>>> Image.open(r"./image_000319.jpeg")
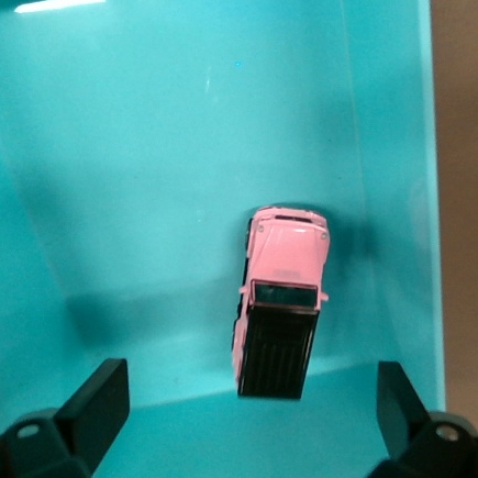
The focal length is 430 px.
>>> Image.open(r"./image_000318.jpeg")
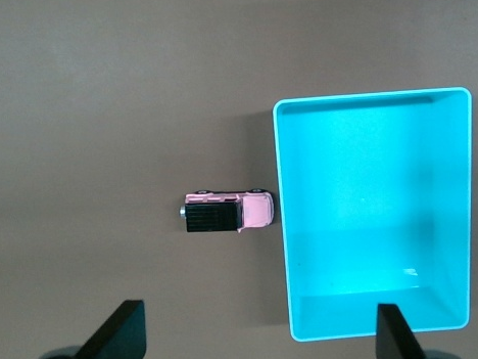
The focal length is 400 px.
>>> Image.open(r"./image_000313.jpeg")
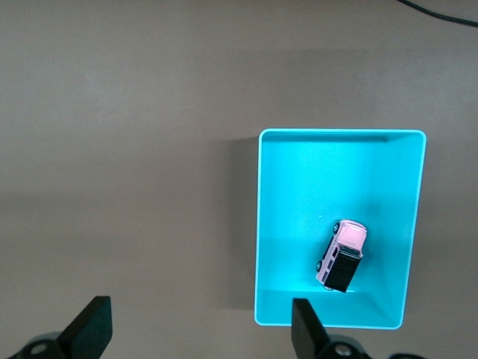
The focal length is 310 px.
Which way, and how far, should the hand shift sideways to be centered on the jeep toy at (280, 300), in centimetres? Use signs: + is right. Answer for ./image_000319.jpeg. 0.9
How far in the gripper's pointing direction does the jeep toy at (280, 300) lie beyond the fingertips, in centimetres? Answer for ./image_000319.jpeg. 9.7
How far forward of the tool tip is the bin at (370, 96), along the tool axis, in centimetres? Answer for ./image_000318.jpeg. 33.9
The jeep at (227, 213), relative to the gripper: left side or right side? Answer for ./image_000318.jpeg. left
